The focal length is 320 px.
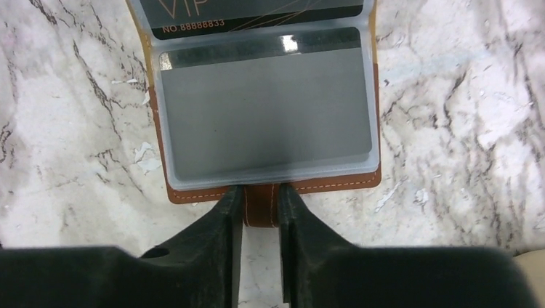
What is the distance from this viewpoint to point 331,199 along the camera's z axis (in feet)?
0.521

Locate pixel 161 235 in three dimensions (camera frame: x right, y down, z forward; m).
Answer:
(-0.057, 0.042, 0.163)

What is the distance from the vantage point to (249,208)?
150 millimetres

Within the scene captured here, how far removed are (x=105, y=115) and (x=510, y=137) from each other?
0.647 ft

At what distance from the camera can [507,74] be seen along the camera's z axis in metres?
0.146

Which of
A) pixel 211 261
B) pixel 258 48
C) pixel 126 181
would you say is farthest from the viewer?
pixel 126 181

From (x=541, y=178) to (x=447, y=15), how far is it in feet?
0.317

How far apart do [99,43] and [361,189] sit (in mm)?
141

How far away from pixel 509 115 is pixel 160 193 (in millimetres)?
176

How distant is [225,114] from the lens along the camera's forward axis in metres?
0.134

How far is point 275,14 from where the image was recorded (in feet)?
0.413

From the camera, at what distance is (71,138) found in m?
0.151

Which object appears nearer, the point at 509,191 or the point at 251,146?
the point at 251,146

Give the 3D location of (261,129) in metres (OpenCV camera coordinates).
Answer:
(-0.004, -0.010, 0.135)

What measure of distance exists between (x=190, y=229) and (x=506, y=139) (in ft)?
0.510

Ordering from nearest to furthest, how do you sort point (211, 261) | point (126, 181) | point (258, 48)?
1. point (211, 261)
2. point (258, 48)
3. point (126, 181)

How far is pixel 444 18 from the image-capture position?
14.0 centimetres

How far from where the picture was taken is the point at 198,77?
13.3cm

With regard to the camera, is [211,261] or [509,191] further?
[509,191]

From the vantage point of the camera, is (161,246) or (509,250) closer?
(161,246)

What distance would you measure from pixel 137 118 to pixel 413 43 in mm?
133

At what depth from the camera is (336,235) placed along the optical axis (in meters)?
0.085

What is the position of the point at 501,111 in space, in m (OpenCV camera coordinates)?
(0.111, -0.021, 0.149)
